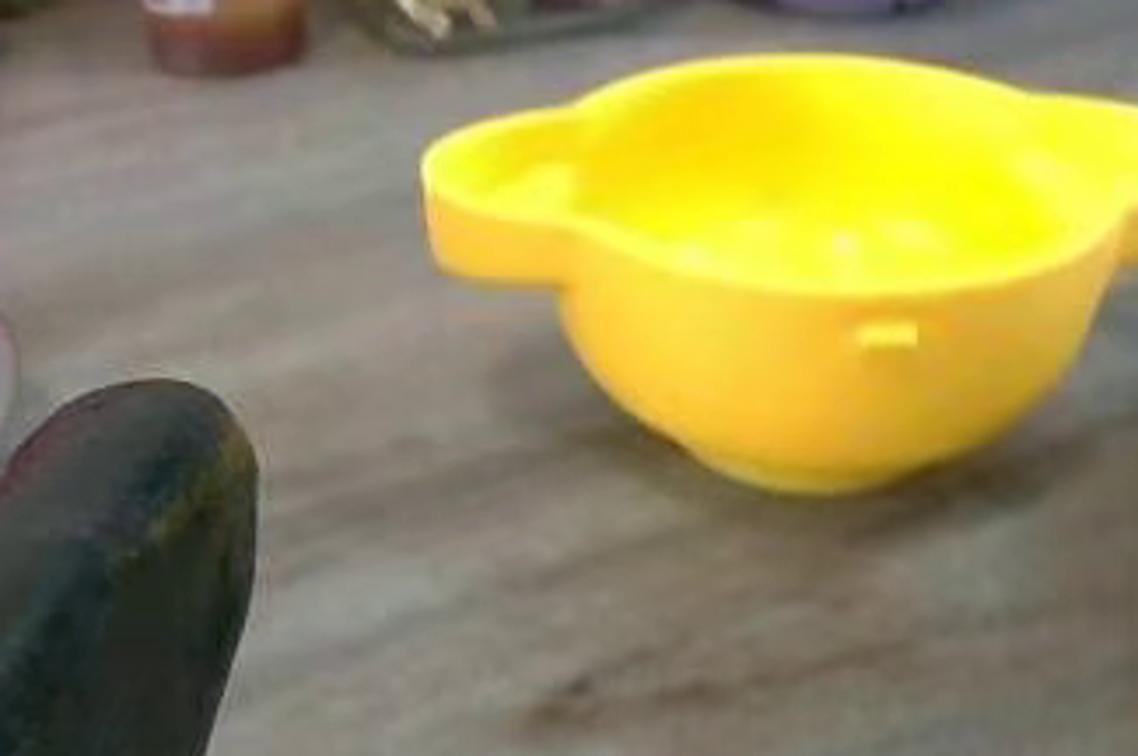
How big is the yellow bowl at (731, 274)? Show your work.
Real span ≈ 11.0 cm
Opposite edges: (456, 274), (1111, 274)
Span in the image = 1111 − 456 = 655 px
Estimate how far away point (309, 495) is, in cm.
26.5
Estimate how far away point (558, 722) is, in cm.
21.5
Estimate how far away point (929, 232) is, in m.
0.29
